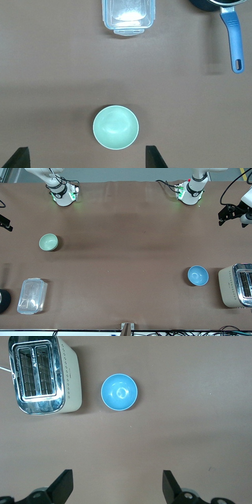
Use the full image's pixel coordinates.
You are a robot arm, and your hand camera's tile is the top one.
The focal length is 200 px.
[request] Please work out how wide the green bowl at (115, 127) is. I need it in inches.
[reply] About 5 inches.
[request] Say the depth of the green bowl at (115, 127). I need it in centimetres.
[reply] Maybe 63 centimetres.
